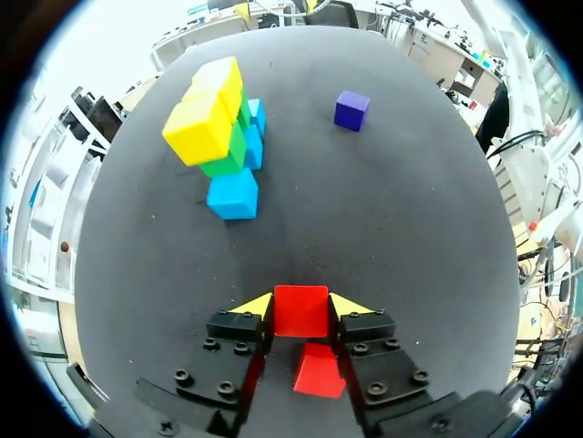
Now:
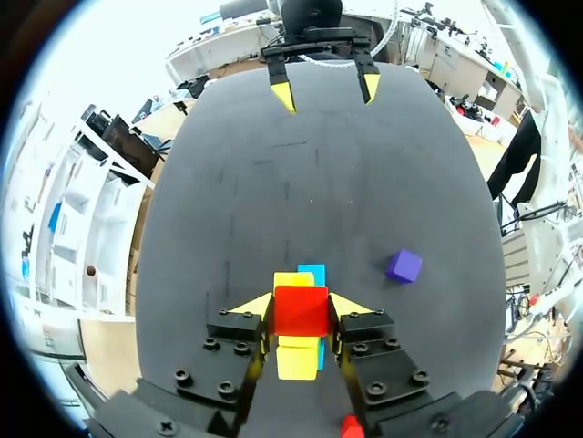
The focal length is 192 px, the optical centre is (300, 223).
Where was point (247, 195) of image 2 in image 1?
hidden
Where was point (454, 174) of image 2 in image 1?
[407, 81]
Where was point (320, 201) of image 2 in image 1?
[267, 84]
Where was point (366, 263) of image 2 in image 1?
[311, 115]
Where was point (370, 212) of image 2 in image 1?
[315, 87]
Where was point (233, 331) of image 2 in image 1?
on the gripper
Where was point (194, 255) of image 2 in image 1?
[145, 143]
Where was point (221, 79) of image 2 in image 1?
[201, 45]
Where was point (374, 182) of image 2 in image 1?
[321, 74]
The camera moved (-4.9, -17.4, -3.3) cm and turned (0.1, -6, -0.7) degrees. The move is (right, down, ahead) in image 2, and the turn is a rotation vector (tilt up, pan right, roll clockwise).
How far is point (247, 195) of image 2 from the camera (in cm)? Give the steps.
Same point in image 1: hidden, so can't triangulate
Estimated depth: about 28.2 cm
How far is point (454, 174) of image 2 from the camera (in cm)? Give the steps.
Same point in image 1: (407, 81)
Lens distortion: too large to triangulate
Estimated depth: about 25.2 cm
